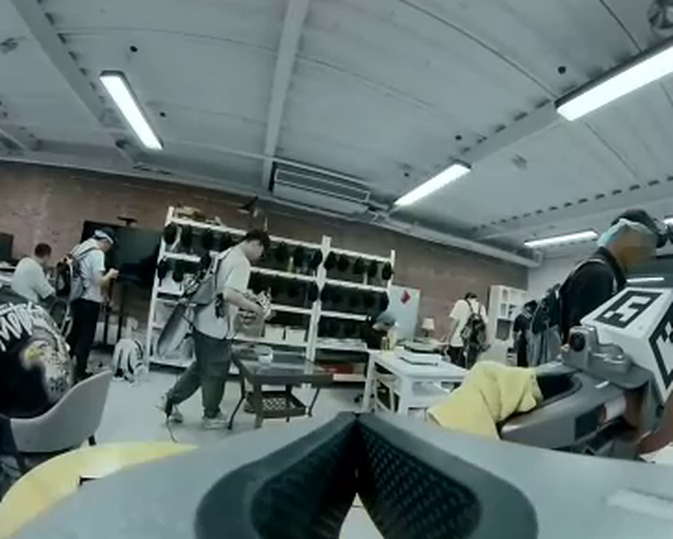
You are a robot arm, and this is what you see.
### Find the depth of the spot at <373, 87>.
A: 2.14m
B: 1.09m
A

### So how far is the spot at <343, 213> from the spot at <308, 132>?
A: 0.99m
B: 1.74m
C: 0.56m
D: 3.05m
B

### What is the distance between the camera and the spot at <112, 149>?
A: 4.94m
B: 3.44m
B

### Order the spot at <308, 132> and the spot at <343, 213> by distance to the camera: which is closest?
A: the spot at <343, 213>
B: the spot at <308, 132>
B

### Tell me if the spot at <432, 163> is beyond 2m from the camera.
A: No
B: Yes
B

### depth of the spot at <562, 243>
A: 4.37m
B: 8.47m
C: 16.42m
A

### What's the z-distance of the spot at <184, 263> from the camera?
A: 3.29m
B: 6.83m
A

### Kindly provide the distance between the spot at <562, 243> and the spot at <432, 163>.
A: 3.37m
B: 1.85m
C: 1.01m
A

